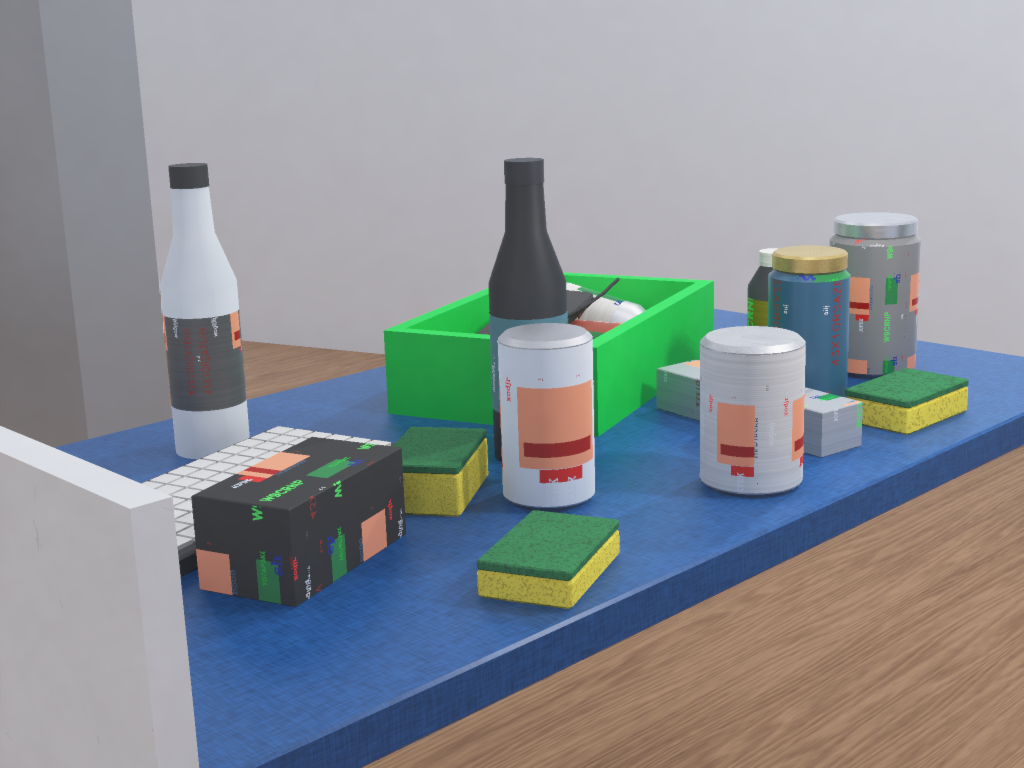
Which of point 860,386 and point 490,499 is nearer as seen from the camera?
point 490,499

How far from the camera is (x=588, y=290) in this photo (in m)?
1.402

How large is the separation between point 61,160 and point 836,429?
54.07 inches

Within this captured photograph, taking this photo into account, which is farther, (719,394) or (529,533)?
(719,394)

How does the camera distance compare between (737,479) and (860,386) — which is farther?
(860,386)

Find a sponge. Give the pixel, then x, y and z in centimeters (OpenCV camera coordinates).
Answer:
(910, 400), at (31.8, 1.3, 112.1)

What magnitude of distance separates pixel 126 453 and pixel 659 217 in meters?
2.773

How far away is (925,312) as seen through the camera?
3.510 meters

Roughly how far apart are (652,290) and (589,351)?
0.453 m

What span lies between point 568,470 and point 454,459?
0.263ft

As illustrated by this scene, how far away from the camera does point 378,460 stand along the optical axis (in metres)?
0.906

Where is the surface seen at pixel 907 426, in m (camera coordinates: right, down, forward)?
(0.317, 0.034, 1.124)

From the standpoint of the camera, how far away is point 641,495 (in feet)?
3.307

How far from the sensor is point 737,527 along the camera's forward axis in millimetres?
940

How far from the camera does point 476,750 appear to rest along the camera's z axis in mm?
1973

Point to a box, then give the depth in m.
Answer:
(298, 519), 0.828 m

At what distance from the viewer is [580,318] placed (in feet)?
4.543

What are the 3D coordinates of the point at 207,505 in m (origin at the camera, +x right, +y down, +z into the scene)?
(-0.183, 0.073, 0.845)

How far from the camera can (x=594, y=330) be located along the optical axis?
1299 millimetres
